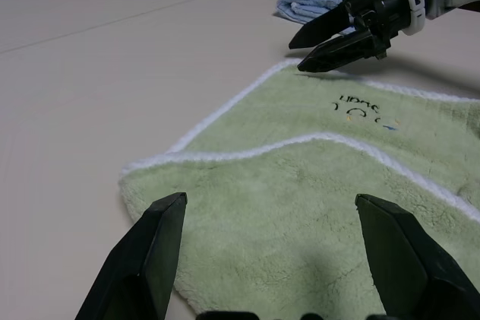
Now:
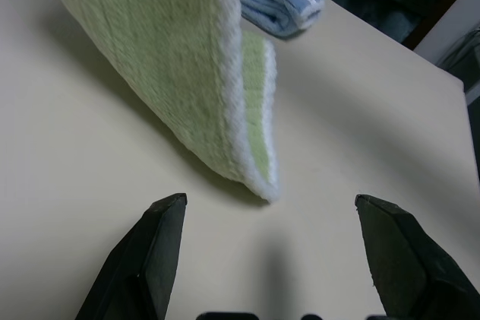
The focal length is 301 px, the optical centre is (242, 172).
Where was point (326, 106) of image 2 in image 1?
[441, 70]
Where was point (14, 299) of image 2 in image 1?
[265, 211]
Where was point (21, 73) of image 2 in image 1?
[217, 92]
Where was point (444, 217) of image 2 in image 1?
out of view
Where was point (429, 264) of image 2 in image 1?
on the gripper
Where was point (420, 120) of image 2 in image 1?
out of view
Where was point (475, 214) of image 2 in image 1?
out of view
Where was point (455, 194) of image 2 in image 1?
out of view
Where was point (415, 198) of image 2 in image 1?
out of view
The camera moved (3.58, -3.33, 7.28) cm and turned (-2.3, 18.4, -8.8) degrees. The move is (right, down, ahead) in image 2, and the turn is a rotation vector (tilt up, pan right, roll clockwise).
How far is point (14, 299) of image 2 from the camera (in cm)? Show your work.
Match in image 1: (265, 211)
Lens distortion: small
With the camera's turn undone = (265, 211) rotated by (2.3, -18.4, 8.8) degrees = (162, 195)
Shift in x = 162 - 14 = 148 px
Pixels from centre = 162 - 242 = -80 px
Depth = (focal length × move right - pixels from centre × move ahead) / shift = (301 × 3.58 - (-80) × 7.28) / 148 = (1077.58 - (-582.4)) / 148 = 1659.98 / 148 = 11.2 cm
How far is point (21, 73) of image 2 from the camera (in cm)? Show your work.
Match in image 1: (217, 92)
Lens distortion: small
With the camera's turn undone = (217, 92) rotated by (2.3, -18.4, 8.8) degrees = (128, 61)
Shift in x = 128 - 21 = 107 px
Pixels from centre = 128 - 242 = -114 px
Depth = (focal length × move right - pixels from centre × move ahead) / shift = (301 × 3.58 - (-114) × 7.28) / 107 = (1077.58 - (-829.92)) / 107 = 1907.5 / 107 = 17.8 cm
